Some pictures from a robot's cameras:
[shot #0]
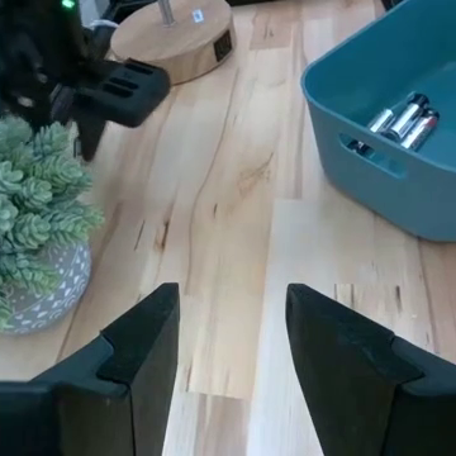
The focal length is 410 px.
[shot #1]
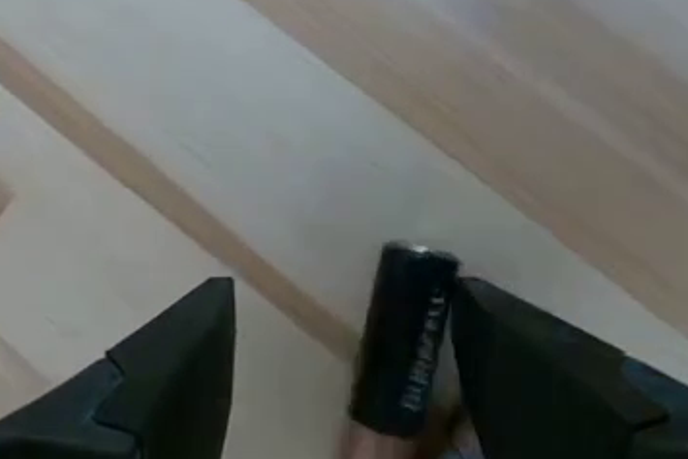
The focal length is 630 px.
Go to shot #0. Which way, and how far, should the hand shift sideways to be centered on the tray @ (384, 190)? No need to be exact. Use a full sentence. The lateral move that lines the hand up with the tray @ (384, 190) is 104 millimeters right.
